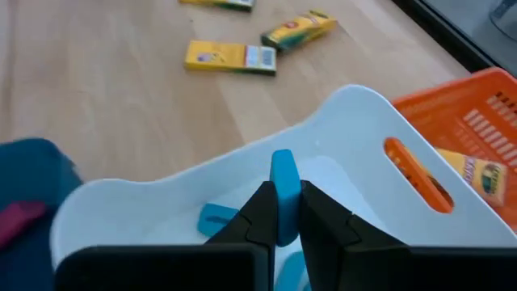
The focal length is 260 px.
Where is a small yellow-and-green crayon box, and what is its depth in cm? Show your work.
Pixel: (239, 57)
Endpoints: (187, 54), (275, 61)
Apparent size = sqrt((275 - 187)**2 + (61 - 54)**2) = 88 px
Real size ~ 9.4 cm
Distance = focal length * real size / apparent size = 260 * 9.4 / 88 = 27.8 cm
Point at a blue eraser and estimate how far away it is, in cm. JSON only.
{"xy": [284, 176], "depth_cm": 10.8}
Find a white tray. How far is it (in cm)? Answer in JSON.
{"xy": [117, 211], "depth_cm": 13.8}
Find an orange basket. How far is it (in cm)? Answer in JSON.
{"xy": [462, 112], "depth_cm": 26.4}
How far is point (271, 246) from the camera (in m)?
0.06
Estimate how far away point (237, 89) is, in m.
0.27
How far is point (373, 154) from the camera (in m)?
0.19
